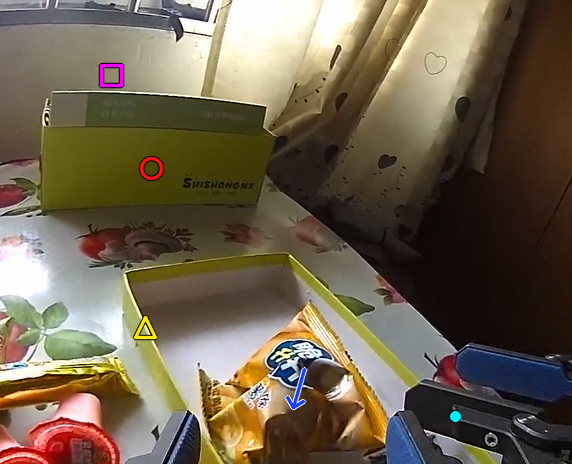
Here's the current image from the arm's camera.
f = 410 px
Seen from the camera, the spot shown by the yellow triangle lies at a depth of 24 cm.
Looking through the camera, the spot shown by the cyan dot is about 12 cm away.
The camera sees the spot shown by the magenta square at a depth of 62 cm.
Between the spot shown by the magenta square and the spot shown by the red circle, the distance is 31 cm.
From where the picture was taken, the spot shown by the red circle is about 44 cm away.
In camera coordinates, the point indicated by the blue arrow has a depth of 17 cm.
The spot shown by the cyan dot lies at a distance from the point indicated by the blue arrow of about 8 cm.
